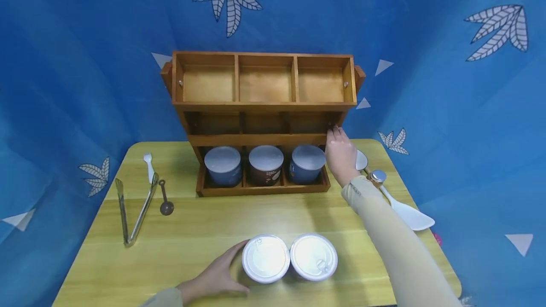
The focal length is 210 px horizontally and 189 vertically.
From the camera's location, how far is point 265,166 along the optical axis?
619 millimetres

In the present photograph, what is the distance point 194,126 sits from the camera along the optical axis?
581mm

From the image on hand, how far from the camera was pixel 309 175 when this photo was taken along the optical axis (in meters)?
0.669

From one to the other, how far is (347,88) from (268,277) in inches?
19.41

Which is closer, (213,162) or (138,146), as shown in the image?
(213,162)

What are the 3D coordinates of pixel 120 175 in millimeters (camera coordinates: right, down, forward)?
(-511, 83, 701)

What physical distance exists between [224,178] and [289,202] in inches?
8.72

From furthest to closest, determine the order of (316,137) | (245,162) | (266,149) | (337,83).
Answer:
(245,162) > (266,149) > (316,137) > (337,83)

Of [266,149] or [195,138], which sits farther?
[266,149]

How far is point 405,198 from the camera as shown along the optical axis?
69.7 cm

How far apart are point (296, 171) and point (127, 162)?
0.595 meters

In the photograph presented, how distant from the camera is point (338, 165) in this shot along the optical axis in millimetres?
469

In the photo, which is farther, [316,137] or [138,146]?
[138,146]

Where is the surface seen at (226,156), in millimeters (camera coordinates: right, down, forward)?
(-133, 12, 619)

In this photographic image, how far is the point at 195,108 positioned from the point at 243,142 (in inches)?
5.73

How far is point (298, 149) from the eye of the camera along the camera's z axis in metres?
0.654

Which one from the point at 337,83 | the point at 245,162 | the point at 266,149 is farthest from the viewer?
the point at 245,162

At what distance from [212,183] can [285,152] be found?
0.930ft

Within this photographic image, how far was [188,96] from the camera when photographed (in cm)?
47.5

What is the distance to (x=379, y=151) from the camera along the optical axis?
0.852 meters

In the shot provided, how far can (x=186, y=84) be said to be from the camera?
0.479m

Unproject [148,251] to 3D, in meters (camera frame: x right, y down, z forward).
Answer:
(-0.323, 0.289, 0.547)

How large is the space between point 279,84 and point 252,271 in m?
0.465
